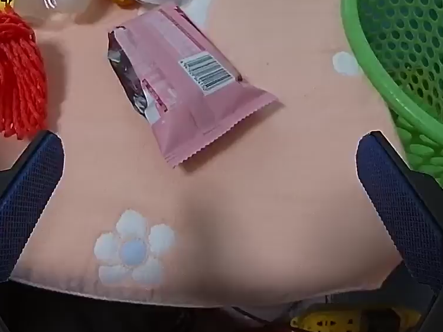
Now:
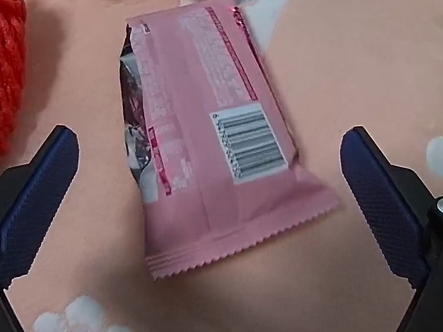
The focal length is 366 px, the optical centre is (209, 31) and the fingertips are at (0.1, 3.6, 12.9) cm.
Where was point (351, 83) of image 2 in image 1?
[268, 35]
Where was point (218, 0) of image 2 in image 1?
[165, 5]
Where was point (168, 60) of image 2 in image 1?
[144, 41]
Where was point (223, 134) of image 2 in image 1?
[189, 70]
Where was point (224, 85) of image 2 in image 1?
[183, 47]
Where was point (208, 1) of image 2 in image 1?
[158, 7]
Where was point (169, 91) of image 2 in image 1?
[150, 57]
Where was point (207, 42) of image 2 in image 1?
[165, 27]
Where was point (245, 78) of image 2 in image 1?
[196, 42]
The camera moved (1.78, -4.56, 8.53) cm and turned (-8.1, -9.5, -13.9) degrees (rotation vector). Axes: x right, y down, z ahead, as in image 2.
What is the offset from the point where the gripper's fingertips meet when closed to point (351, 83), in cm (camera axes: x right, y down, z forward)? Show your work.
In image 1: (268, 35)
Lens distortion: large, but it has little effect on this depth
Corrected for the turn = (268, 35) rotated by (8.1, 9.5, 13.9) degrees = (336, 5)
Disparity in y = 5 − 83 = -78 px
Pixels from centre = 5 − 31 = -26 px
Depth = (focal length × move down − pixels from centre × move ahead) ÷ disparity = (366 × (-4.56) − (-26) × 8.53) ÷ (-78) = (-1668.96 − (-221.78)) ÷ (-78) = -1447.18 ÷ (-78) = 18.6 cm
Right of the camera ≈ 7.6 cm
Down from the camera ≈ 2.8 cm
From the fingertips = (right, down, depth) − fingertips = (7.6, 2.8, 18.6) − (0.1, 3.6, 12.9) = (7.5, -0.8, 5.7) cm
Is that point where the fingertips would close? no
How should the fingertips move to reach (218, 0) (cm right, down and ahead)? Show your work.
In image 1: (165, 5)
Lens distortion: small
Corrected for the turn = (165, 5) rotated by (8.1, 9.5, 13.9) degrees = (239, -50)
Disparity in y = -50 − 0 = -50 px
Pixels from centre = -50 − 31 = -81 px
Depth = (focal length × move down − pixels from centre × move ahead) ÷ disparity = (366 × (-4.56) − (-81) × 8.53) ÷ (-50) = (-1668.96 − (-690.93)) ÷ (-50) = -978.03 ÷ (-50) = 19.6 cm
Right of the camera = (x − centre x) × depth ÷ focal length = (218 − 209) × 19.6 ÷ 366 = 0.5 cm
Down from the camera = (y − centre y) × depth ÷ focal length = (0 − 31) × 19.6 ÷ 366 = -1.7 cm
From the fingertips = (right, down, depth) − fingertips = (0.5, -1.7, 19.6) − (0.1, 3.6, 12.9) = (0.4, -5.3, 6.7) cm
Is that point where the fingertips would close? no
